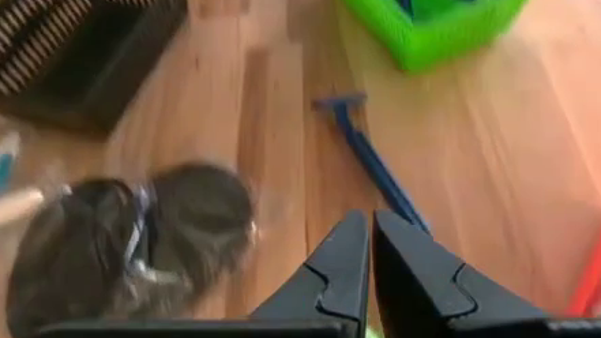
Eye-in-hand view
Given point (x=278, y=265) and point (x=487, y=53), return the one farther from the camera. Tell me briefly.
Between point (x=278, y=265) and point (x=487, y=53), the one lying at greater depth is point (x=487, y=53).
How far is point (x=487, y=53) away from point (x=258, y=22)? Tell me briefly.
A string stretched from point (x=487, y=53) to point (x=258, y=22) would measure 18.3 cm.
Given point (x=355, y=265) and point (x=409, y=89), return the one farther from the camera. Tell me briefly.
Measured from the camera, the farther of point (x=355, y=265) and point (x=409, y=89) is point (x=409, y=89).
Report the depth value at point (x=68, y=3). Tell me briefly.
Looking through the camera, point (x=68, y=3) is about 36.0 cm away.
